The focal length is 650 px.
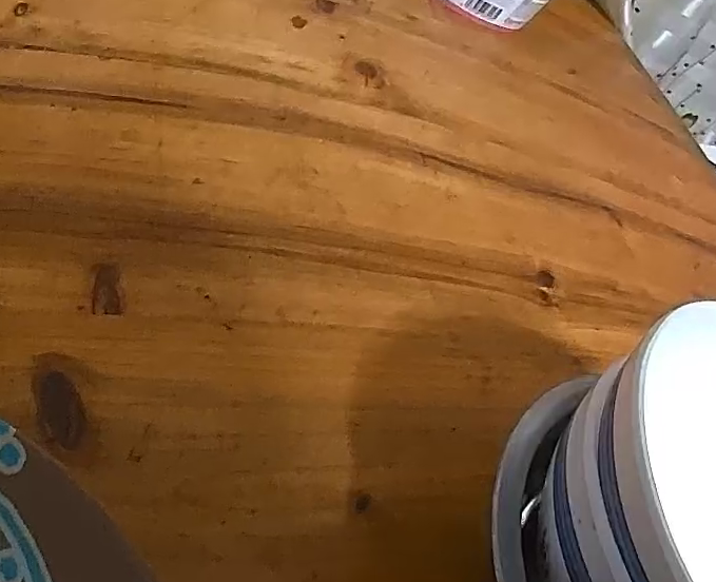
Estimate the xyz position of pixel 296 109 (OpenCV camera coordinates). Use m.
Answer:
(-0.029, -0.078, 0.271)

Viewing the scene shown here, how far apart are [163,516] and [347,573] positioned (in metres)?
0.049

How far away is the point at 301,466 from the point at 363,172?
0.434 feet

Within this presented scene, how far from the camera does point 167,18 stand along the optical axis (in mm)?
281

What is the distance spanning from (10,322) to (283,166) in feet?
0.386

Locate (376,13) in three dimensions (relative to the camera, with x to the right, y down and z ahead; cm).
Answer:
(0.2, -16.8, 36.8)

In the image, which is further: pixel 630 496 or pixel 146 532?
pixel 146 532

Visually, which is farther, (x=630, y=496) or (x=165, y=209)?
(x=165, y=209)

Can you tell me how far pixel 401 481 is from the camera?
179 millimetres

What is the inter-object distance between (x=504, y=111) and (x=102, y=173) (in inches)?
8.94

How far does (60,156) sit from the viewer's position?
0.206 m

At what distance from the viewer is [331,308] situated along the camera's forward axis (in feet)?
0.687

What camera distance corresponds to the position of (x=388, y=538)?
0.543 ft

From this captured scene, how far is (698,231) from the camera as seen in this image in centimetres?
37.7

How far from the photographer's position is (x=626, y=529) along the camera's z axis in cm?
10.2

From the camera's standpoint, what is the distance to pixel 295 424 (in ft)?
0.584

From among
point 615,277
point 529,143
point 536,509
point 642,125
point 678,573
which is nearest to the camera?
point 678,573
